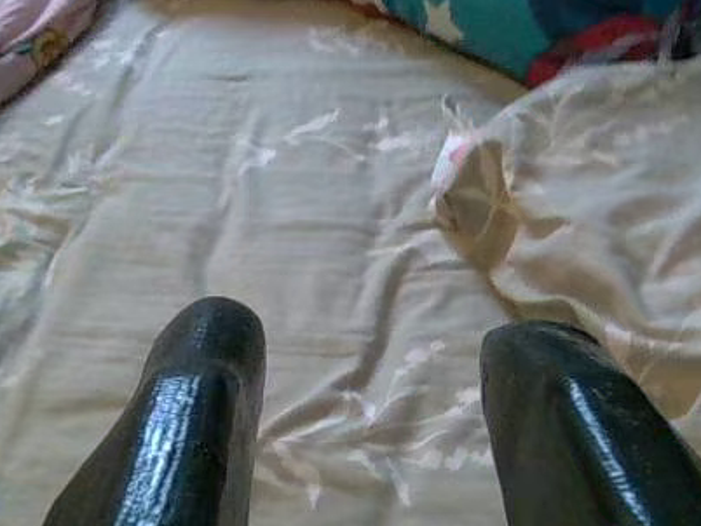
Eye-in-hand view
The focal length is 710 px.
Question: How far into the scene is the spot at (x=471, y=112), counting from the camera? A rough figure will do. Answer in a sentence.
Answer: It's roughly 74 cm from the lens.

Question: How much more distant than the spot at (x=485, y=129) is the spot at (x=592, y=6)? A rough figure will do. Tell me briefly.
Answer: Close to 10 cm.

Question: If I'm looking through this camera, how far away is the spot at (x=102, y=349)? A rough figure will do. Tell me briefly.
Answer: 52 cm, roughly.

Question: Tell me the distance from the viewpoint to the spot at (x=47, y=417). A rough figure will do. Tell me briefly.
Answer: Close to 47 cm.

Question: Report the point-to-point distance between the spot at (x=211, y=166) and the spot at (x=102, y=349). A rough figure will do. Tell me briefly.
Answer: About 25 cm.

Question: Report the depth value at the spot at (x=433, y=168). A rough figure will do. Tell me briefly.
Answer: About 68 cm.

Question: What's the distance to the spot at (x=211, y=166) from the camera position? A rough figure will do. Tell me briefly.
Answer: Around 71 cm.

